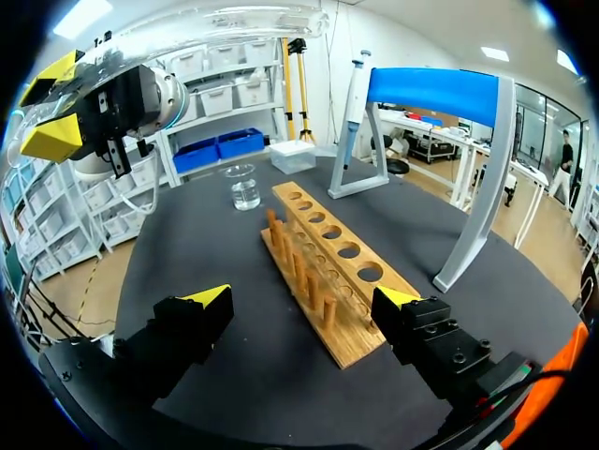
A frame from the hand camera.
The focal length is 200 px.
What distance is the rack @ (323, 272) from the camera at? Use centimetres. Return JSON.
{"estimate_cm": 24.2}
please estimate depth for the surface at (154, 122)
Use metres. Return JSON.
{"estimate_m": 0.169}
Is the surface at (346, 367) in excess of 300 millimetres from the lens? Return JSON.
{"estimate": false}
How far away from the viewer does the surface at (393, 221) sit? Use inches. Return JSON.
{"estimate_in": 13.2}
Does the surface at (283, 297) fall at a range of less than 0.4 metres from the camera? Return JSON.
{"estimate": true}
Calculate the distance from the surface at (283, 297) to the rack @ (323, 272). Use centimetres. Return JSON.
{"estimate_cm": 6.0}
